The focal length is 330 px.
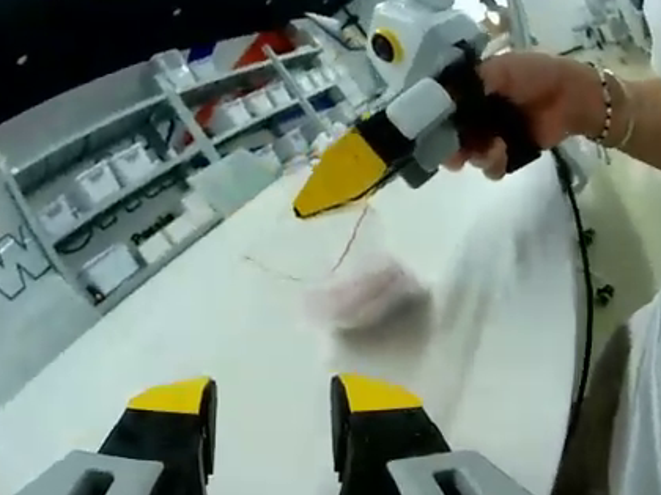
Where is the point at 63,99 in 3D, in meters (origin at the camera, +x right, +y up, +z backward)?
(-2.734, 1.574, -2.413)

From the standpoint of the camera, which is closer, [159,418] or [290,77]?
[159,418]

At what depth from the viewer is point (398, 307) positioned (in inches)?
9.07

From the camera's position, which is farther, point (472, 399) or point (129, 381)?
point (129, 381)

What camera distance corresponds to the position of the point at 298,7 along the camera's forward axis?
444.0cm

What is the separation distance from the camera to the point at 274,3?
4.016 meters

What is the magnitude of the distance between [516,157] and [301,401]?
0.677 feet

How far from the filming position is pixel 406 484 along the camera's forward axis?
0.056m

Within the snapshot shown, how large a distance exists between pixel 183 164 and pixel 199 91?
2.646 feet

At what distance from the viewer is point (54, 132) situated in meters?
2.337

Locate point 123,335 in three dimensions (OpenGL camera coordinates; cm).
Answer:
(-43.1, -19.5, -59.4)

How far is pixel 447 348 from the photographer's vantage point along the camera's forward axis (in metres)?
0.170

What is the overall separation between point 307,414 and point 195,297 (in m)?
0.433

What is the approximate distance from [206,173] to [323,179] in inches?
61.63

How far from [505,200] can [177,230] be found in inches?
112.69

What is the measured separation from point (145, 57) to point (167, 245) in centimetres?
255.3

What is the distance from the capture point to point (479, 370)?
14.4 centimetres

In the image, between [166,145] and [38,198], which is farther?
[166,145]

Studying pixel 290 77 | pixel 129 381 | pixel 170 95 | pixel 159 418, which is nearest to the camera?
pixel 159 418

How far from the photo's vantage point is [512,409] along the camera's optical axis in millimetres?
114

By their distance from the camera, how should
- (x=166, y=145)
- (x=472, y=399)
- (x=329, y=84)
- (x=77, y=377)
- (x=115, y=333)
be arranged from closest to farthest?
(x=472, y=399)
(x=77, y=377)
(x=115, y=333)
(x=166, y=145)
(x=329, y=84)

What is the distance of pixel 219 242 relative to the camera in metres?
0.954

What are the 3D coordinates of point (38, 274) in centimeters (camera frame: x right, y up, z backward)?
(-257.1, -27.6, -213.2)
